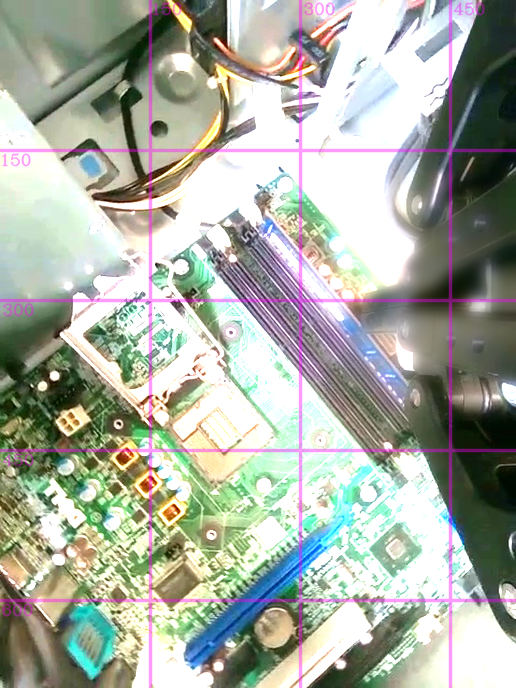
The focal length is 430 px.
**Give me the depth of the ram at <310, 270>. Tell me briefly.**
Depth: 0.200 metres.

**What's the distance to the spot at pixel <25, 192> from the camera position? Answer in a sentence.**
That's 0.112 metres.

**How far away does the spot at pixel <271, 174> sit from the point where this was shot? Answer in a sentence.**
The camera is 0.241 metres from the spot at pixel <271, 174>.

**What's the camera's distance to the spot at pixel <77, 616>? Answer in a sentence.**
The depth is 0.204 metres.

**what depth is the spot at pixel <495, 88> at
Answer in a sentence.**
Its depth is about 0.082 metres.

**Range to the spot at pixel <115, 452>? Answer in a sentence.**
I'd estimate 0.210 metres.

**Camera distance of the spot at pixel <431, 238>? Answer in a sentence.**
It's about 0.103 metres away.

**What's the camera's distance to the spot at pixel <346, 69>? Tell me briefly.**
About 0.161 metres.

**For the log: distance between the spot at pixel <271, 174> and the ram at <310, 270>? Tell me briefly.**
Roughly 0.076 metres in a straight line.

